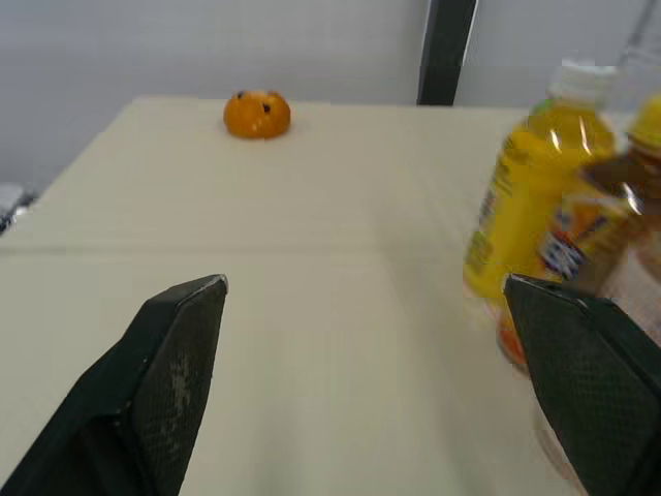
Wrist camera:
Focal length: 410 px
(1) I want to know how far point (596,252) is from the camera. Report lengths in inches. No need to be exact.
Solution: 7 in
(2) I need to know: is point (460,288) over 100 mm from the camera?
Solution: Yep
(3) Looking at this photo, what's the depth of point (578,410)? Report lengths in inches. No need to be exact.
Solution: 3 in
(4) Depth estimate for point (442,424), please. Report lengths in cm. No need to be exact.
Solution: 22 cm
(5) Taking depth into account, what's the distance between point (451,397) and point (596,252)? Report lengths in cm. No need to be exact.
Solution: 11 cm
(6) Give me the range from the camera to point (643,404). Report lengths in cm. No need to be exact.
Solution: 6 cm
